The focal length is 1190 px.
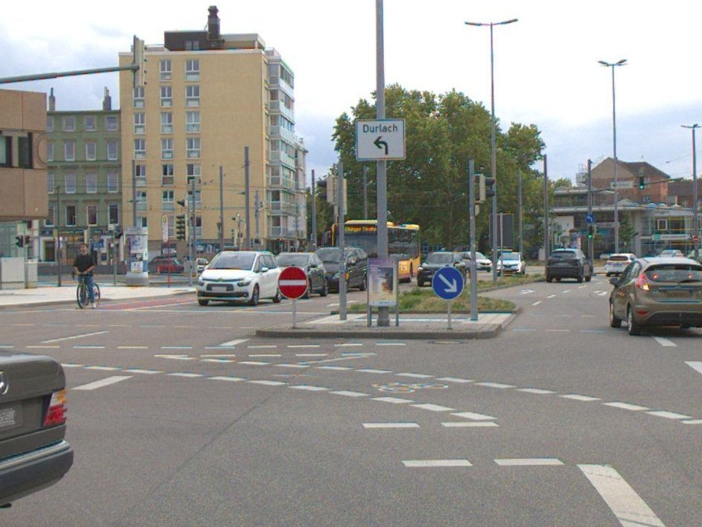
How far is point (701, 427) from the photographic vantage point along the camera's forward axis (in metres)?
10.6

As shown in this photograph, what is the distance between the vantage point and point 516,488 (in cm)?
778

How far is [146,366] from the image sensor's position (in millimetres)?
16399

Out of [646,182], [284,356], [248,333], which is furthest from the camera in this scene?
[646,182]

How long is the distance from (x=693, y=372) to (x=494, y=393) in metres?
3.55

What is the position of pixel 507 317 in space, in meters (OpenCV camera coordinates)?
(3.67, 1.22, 28.00)

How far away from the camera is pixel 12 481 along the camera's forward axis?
212 inches

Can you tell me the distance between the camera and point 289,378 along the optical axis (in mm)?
14603

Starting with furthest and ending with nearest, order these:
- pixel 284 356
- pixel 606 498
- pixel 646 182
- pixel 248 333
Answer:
pixel 646 182 > pixel 248 333 > pixel 284 356 > pixel 606 498

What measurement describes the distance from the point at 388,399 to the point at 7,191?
3702 cm

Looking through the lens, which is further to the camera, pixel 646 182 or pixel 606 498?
pixel 646 182

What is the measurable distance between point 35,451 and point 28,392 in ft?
1.00

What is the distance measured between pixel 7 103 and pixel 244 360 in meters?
32.4

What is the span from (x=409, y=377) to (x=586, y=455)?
565 centimetres

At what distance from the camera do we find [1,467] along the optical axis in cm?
528

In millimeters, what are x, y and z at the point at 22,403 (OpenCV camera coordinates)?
(-1434, 583, 5316)

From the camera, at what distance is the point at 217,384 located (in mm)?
14058

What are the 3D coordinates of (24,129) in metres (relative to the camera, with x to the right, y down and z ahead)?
(-12.63, -4.95, 47.12)

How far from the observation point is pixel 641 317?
22.0 metres

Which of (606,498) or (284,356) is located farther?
(284,356)

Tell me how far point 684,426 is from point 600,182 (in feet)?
226

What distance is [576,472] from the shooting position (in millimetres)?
8397
